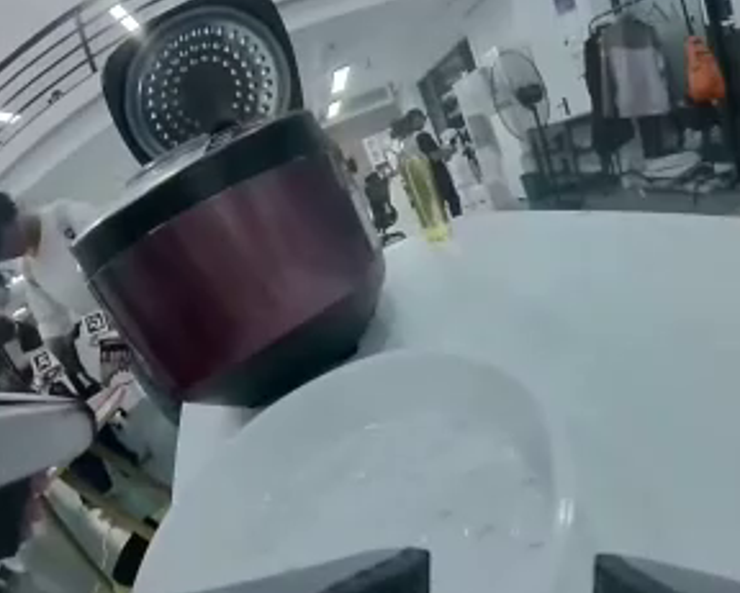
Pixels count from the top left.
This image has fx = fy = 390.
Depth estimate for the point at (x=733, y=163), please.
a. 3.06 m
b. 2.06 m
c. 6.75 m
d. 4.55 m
b
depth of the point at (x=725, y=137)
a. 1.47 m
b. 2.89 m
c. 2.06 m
c
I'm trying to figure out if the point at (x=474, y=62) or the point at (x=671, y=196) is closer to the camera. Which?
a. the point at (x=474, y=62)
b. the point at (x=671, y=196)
b
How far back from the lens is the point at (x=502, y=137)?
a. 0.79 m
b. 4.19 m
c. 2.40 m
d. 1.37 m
b
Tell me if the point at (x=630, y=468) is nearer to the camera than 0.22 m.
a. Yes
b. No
a
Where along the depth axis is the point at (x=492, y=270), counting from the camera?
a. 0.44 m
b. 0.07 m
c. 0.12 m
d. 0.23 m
a
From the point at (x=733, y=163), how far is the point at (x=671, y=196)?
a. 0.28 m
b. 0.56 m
b
